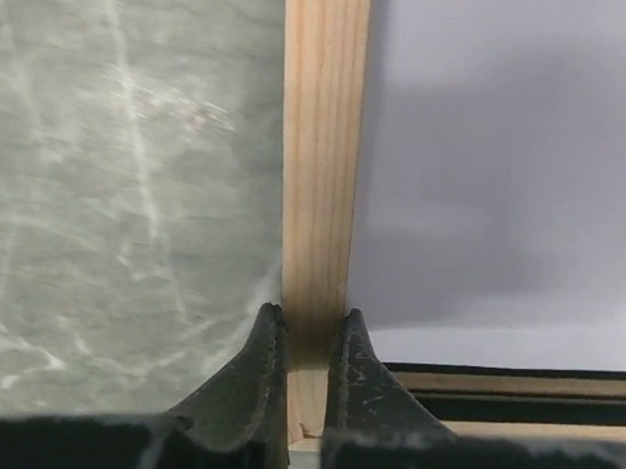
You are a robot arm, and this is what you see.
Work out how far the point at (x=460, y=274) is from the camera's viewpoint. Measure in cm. 14.7
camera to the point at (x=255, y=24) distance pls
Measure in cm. 12.2
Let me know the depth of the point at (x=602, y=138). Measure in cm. 12.8
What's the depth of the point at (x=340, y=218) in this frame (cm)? 12.9
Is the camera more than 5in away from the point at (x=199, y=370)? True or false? True.
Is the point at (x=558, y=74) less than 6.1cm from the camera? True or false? False.
